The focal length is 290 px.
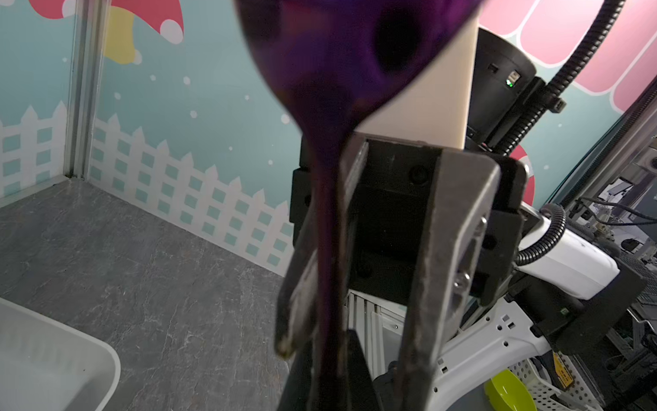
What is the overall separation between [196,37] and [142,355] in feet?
1.74

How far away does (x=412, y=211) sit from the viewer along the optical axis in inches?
4.82

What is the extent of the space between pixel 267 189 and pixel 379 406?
24.83 inches

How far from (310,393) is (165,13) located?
2.248 ft

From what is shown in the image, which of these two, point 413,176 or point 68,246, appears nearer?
point 413,176

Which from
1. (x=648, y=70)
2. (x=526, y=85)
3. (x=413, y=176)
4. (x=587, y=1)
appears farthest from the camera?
(x=648, y=70)

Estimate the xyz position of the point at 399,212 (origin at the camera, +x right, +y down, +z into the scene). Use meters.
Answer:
(0.030, 0.002, 0.125)

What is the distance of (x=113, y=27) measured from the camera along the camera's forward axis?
1.840 ft

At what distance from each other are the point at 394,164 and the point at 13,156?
773 millimetres

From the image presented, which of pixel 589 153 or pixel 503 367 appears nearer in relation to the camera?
pixel 503 367

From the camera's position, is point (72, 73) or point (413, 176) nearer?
point (413, 176)

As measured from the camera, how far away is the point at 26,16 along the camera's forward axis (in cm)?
46.1

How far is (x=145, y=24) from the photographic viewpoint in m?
0.55

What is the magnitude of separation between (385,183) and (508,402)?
2.565ft

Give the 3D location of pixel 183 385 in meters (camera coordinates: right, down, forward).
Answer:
(-0.217, 0.249, 0.456)

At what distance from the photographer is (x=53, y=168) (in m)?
0.65

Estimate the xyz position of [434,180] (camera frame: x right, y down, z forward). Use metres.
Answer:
(0.034, -0.008, 0.093)

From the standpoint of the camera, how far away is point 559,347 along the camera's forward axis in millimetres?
358

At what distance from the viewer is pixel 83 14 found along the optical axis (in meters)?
0.53

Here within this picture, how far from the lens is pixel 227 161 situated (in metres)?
0.66

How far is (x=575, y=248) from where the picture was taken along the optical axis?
0.30 metres

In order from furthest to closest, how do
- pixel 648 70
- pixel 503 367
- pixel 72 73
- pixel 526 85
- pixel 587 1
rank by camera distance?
pixel 72 73 → pixel 648 70 → pixel 587 1 → pixel 503 367 → pixel 526 85

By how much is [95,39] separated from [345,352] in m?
0.76
